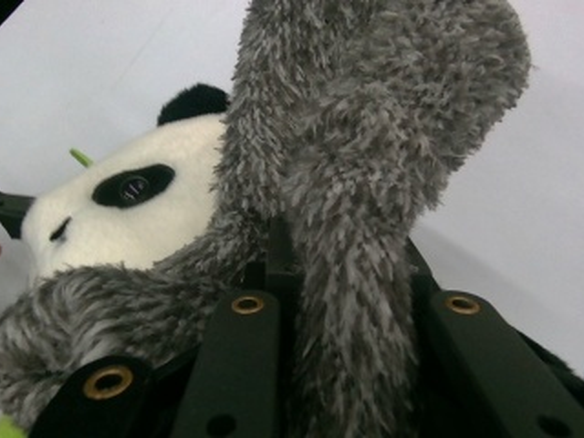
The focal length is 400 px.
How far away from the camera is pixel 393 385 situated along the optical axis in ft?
0.220

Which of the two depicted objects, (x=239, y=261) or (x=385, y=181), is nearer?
(x=385, y=181)

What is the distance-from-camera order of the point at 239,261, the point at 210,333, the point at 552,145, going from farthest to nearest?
the point at 552,145 > the point at 239,261 > the point at 210,333

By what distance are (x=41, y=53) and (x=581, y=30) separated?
371 mm

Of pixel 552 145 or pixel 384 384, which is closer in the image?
pixel 384 384

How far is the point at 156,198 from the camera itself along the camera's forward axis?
12.1cm

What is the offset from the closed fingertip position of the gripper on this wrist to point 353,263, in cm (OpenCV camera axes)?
(0.0, 0.2, -4.0)

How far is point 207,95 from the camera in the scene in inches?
6.81

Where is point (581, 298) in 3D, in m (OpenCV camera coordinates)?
(0.129, 0.035, 0.173)

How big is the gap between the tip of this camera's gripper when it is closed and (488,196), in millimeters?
123

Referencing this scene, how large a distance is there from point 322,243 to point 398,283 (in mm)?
16

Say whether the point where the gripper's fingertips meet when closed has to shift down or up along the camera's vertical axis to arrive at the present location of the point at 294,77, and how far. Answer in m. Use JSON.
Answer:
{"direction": "up", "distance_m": 0.040}

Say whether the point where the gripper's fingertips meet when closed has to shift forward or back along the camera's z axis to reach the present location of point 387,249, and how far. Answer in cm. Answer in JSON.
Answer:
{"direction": "back", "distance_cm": 3.8}

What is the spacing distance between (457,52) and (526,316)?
14.3 centimetres

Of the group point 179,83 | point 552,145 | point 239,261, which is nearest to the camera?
point 239,261

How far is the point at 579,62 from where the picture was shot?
20.5 cm

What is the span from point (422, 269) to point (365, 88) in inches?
1.55

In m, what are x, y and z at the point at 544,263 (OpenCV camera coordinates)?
(0.118, 0.021, 0.181)

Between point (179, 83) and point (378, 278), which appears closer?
point (378, 278)

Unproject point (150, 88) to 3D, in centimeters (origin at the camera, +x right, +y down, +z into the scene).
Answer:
(-9.8, -9.1, 27.7)

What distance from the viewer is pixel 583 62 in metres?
0.204

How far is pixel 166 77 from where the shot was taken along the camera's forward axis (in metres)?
0.276

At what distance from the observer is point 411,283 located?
0.078 metres

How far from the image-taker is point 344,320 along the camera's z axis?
0.228 feet

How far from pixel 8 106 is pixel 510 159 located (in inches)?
13.76

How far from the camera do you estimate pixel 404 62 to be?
8.3 cm

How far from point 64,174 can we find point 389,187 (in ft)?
0.860
